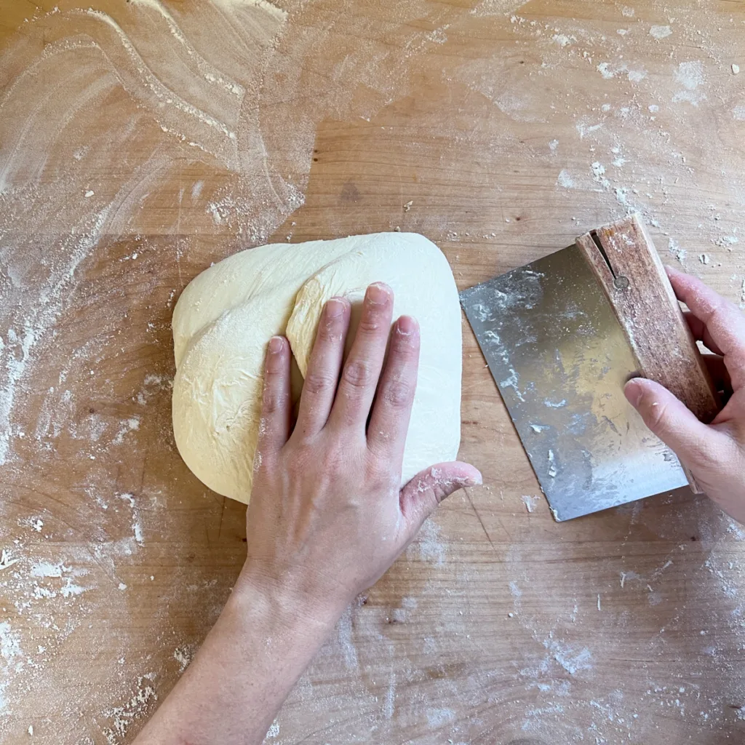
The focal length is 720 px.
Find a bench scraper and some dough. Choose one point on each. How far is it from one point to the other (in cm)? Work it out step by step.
Bench scraper: pixel (590, 365), depth ≈ 41.2 cm
Dough: pixel (293, 311), depth ≈ 36.9 cm
Offset across the image ≈ 16.8 cm
Depth offset = 41.2 − 36.9 = 4.3 cm
Distance = √(offset across the image² + depth offset²) = √(16.8² + 4.3²) = 17.3 cm
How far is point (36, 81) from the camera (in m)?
0.44
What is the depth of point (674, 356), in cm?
36.2
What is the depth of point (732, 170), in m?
0.43
